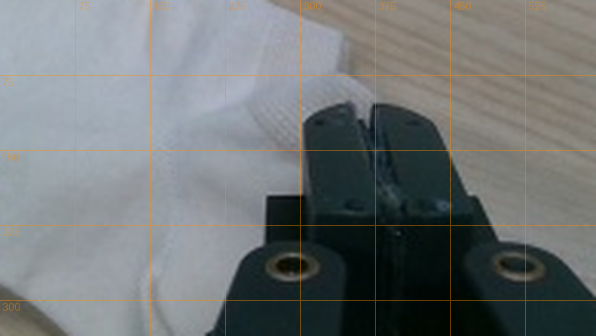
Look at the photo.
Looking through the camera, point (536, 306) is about 7 cm away.
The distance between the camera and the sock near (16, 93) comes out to 17 cm.
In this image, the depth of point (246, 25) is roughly 16 cm.
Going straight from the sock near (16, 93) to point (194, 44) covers 5 cm.
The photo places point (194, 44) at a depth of 17 cm.
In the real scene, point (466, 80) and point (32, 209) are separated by 10 cm, point to point.
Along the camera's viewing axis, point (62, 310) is 13 cm out.
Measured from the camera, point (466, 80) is 16 cm away.
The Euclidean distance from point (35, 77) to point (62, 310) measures 7 cm.
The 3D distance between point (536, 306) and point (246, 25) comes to 11 cm.
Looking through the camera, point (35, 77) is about 18 cm away.
